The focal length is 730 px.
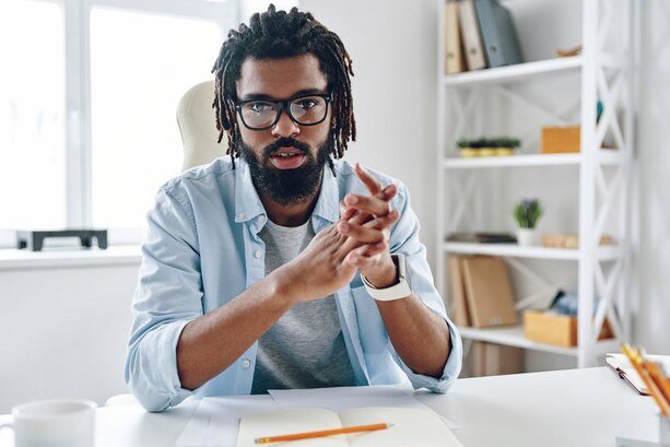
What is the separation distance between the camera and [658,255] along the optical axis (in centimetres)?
247

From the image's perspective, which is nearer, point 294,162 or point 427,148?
point 294,162

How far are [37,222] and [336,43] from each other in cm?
171

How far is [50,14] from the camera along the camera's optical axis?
263 cm

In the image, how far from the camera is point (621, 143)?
8.22 feet

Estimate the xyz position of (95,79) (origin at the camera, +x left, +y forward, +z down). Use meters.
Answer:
(0.90, 2.72, -0.54)

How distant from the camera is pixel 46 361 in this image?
7.40 ft

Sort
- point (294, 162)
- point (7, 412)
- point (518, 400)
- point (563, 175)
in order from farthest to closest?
point (563, 175) → point (7, 412) → point (294, 162) → point (518, 400)

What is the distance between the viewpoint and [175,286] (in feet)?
3.90

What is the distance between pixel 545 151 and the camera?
262cm

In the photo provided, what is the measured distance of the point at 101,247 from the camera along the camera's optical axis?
2.53m

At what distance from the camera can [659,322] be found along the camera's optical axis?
2475mm

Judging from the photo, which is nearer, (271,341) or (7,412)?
(271,341)

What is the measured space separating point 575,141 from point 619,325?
0.66 m

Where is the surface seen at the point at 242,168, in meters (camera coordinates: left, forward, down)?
(0.18, 1.39, -0.10)

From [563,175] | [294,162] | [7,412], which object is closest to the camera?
[294,162]

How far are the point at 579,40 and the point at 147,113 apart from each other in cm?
167

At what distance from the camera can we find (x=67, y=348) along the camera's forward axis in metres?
2.29

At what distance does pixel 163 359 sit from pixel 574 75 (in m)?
2.17

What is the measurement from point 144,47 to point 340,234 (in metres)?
2.02

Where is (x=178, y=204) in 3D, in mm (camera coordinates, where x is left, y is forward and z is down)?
(278, 1290, -33)

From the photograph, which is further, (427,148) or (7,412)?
(427,148)

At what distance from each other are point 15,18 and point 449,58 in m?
1.63
